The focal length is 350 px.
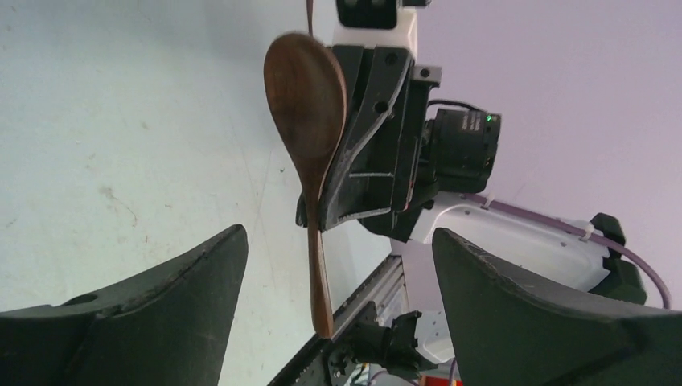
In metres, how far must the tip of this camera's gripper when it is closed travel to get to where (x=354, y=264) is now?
0.525

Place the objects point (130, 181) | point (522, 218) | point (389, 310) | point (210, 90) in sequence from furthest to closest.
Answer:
point (389, 310), point (210, 90), point (522, 218), point (130, 181)

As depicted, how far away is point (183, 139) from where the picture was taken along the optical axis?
1.149ft

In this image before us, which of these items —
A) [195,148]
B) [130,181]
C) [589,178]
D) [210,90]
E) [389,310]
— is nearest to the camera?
[130,181]

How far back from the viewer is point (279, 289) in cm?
45.9

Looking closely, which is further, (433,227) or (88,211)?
(433,227)

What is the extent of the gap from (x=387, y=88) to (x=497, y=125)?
0.123m

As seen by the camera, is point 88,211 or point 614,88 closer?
point 88,211

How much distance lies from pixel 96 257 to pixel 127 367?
0.823 ft

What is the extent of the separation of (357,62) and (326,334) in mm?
157

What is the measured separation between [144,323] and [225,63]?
0.398m

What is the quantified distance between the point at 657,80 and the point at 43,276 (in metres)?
0.876

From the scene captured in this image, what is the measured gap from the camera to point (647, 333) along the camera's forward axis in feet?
0.152

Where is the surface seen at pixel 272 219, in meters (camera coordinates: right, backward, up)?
(-0.094, -0.460, -0.033)

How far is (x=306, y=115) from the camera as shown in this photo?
13.3cm

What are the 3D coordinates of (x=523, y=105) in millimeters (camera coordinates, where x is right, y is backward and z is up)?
(365, -694, 180)

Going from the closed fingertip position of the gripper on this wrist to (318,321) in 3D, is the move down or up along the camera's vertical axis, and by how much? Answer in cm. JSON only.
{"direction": "down", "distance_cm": 4.8}

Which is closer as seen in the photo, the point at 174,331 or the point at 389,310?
the point at 174,331

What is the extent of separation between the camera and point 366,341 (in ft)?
1.915

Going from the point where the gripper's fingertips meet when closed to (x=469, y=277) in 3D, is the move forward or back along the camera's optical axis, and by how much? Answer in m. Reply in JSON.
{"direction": "back", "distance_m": 0.042}

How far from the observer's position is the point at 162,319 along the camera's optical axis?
8.0 centimetres

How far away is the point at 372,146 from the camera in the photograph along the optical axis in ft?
0.701

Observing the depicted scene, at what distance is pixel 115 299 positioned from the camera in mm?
73

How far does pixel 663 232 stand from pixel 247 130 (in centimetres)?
76.3

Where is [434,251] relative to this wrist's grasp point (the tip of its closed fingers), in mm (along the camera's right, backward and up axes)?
(42, -1, -7)

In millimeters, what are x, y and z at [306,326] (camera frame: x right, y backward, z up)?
(-53, -506, -194)

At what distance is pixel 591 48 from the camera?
0.627 metres
